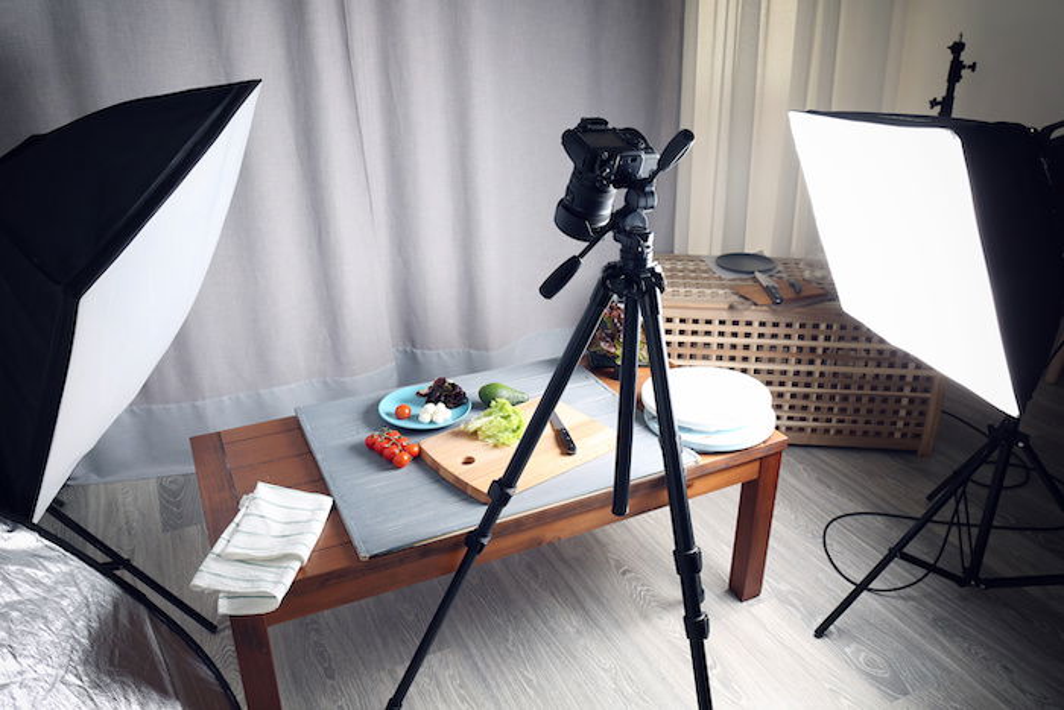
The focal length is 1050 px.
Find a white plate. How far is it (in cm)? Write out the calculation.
Pixel: (712, 399)
Opposite edges: (642, 394), (771, 403)
Apparent size = sqrt((771 - 642)^2 + (403 - 394)^2) = 129 px
True size ≈ 25.1 cm
Distance from the camera = focal length * true size / apparent size = 1050 * 25.1 / 129 = 204.3 cm
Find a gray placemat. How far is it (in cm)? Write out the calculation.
Pixel: (421, 490)
Opposite edges: (327, 481), (689, 453)
Apparent size = sqrt((689 - 327)^2 + (481 - 453)^2) = 363 px
True size ≈ 64.6 cm
Distance from the camera = focal length * true size / apparent size = 1050 * 64.6 / 363 = 186.9 cm
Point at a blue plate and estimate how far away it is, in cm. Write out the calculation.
Pixel: (415, 409)
Opposite edges: (377, 405), (468, 412)
Apparent size = sqrt((468 - 377)^2 + (412 - 405)^2) = 91 px
True size ≈ 18.6 cm
Distance from the camera = focal length * true size / apparent size = 1050 * 18.6 / 91 = 214.6 cm
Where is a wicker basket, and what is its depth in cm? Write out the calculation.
Pixel: (804, 359)
Opposite edges: (668, 289), (935, 429)
Apparent size = sqrt((935 - 668)^2 + (429 - 289)^2) = 301 px
True size ≈ 75.5 cm
Distance from the camera = focal length * true size / apparent size = 1050 * 75.5 / 301 = 263.4 cm
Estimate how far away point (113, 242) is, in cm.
142.5
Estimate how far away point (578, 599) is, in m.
2.154
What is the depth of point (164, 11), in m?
2.359
